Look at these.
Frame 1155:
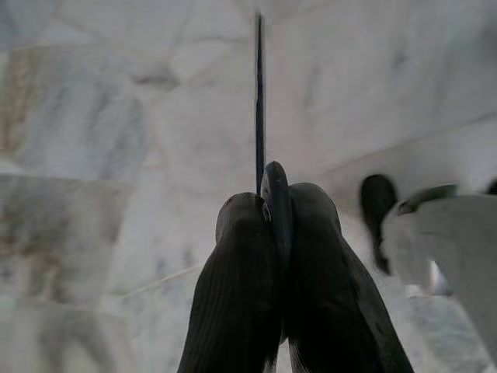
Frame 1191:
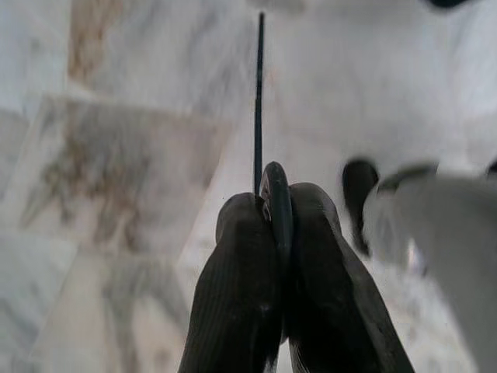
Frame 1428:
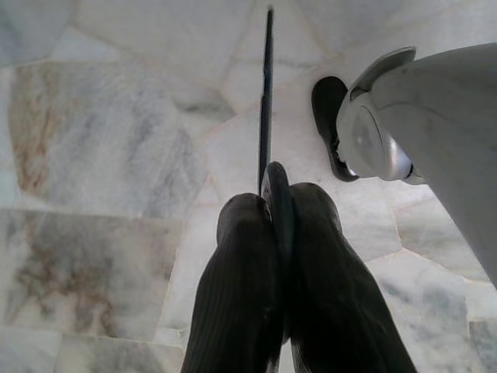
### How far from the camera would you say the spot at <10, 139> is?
699 mm

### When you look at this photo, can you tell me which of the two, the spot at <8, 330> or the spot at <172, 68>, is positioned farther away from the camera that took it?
the spot at <8, 330>

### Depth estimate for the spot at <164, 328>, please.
758 mm

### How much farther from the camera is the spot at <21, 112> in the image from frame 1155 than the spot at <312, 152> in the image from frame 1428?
213 mm

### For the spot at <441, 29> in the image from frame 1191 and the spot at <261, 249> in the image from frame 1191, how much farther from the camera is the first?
517 mm

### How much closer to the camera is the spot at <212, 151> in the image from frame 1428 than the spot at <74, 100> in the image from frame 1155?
160 mm

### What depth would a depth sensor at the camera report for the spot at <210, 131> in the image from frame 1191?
657 mm

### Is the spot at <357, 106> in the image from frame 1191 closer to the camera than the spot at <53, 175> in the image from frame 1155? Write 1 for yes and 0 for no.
1

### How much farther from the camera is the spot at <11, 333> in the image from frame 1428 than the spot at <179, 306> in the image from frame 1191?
114 mm

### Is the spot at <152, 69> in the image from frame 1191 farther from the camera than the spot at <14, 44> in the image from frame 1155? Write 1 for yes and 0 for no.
0

